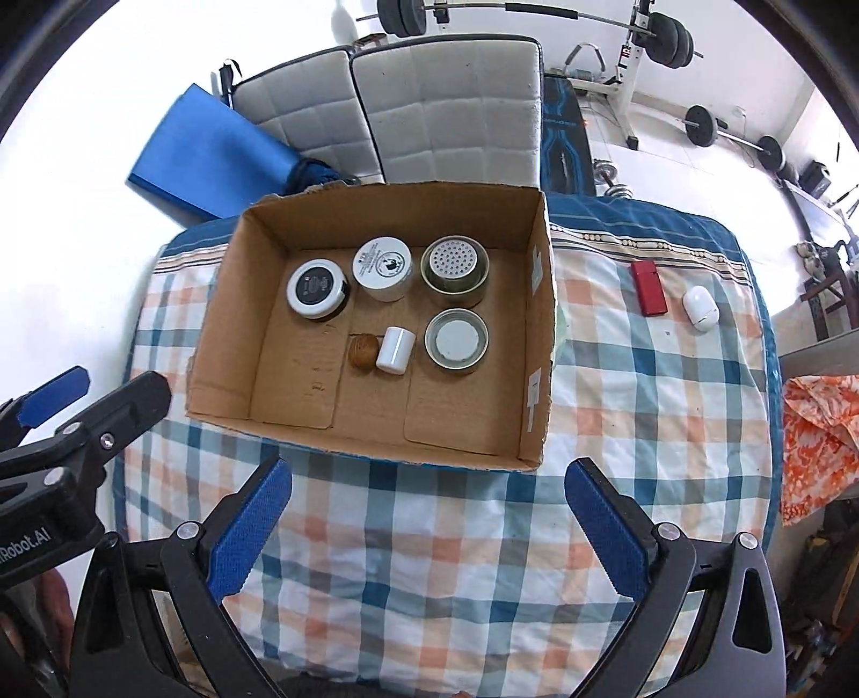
which direction does the red block seen at (648, 286) need to be dragged to reach the white-rimmed black-topped jar, right or left?
left

Imagine someone sliding the red block seen at (648, 286) over to the white lid. Right or left, in the image?
left

How must the small white cylinder seen at (396, 349) translate in the camera frame (left/right, up/down, forward/back) to arrive where the red block seen at (648, 286) is? (in inches)
11.6 right / 3.1 up / 0.6 back

Horizontal direction for moving the red block seen at (648, 286) to the perforated metal tin seen at (455, 264)? (left/right)
left

In terms of width, is the white lid smaller than 4.6 inches?
yes

Seen in the photo, is the brown walnut-like ball positioned left or right of the red block seen at (648, 286)?
left

In camera-relative terms, what left/right, up/down and forward/back movement carries the white lid seen at (457, 340) to the position of the white tub seen at (383, 267)? (in inches)
3.0 left / 3.2 up / 0.8 forward

